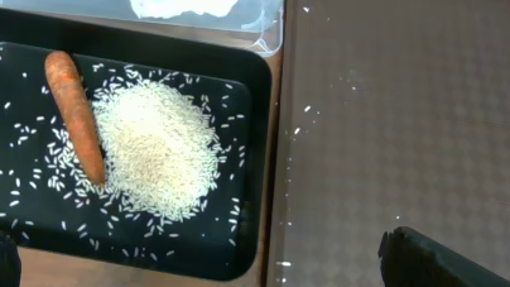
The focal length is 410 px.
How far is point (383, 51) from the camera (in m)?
0.411
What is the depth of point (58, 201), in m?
0.324
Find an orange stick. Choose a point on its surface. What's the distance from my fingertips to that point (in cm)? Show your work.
Where the fingertips would meet: pixel (193, 250), depth ≈ 9.5 cm
Orange stick: pixel (61, 68), depth ≈ 34.5 cm
Forward = object depth − fingertip depth = 34.5 − 9.5 = 25.0 cm
Right of the fingertips ≈ -11.3 cm
Down from the fingertips ≈ -6.4 cm
Total distance = √(forward² + right² + down²) = √(25.0² + (-11.3)² + (-6.4)²) = 28.2 cm
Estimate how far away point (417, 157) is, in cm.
36.5
